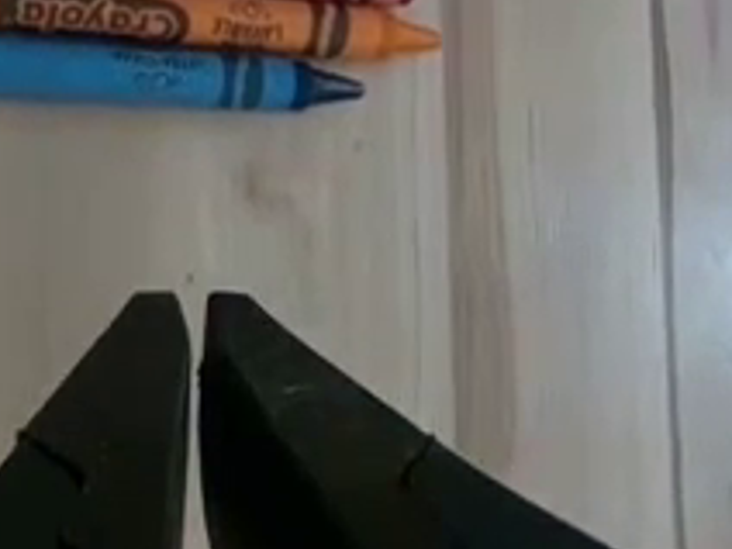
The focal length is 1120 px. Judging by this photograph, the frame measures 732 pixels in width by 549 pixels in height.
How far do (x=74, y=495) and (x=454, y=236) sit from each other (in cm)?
12.8

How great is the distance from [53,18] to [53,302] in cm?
4.0

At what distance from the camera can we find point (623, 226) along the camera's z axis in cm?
20.7

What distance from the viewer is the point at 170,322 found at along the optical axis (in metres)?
0.10

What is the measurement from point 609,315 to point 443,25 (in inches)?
2.24

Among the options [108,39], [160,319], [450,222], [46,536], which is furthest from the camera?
[450,222]

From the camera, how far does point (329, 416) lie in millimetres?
82

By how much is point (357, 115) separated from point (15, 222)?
58mm

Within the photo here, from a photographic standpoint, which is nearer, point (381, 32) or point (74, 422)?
point (74, 422)

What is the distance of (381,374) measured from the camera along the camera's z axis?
0.18 meters

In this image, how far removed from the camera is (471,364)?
191 millimetres

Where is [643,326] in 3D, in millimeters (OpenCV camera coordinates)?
(46, 8, 209)

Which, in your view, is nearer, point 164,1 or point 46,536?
point 46,536

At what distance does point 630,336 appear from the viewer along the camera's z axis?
0.21m

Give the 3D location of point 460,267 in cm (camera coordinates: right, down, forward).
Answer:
(1.4, -0.1, 19.0)

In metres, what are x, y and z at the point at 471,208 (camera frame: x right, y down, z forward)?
(0.016, -0.011, 0.191)

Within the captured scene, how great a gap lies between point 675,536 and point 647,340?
3.4cm

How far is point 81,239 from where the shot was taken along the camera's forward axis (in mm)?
156

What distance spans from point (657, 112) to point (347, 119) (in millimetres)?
62

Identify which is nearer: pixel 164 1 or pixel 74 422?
pixel 74 422

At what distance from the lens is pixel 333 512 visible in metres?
0.07

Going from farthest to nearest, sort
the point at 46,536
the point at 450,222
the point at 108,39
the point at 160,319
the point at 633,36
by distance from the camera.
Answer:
the point at 633,36, the point at 450,222, the point at 108,39, the point at 160,319, the point at 46,536

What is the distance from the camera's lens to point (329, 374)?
0.296 ft
